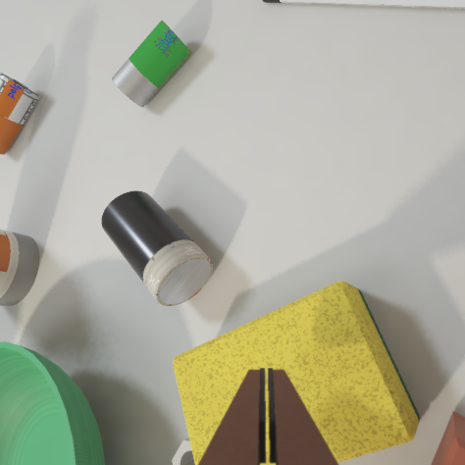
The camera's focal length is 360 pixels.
[INFO] fingertips → the battery near column 156, row 248 (m): 0.087
[INFO] nearest fingertip candidate the battery near column 151, row 65 vs the battery near column 0, row 114: battery near column 151, row 65
[INFO] remaining stroke from fingertips to the sponge near column 319, row 368 (m): 0.012
[INFO] shift to point the fingers at the surface at column 316, row 169 (m): 0.025 to the right and 0.070 up
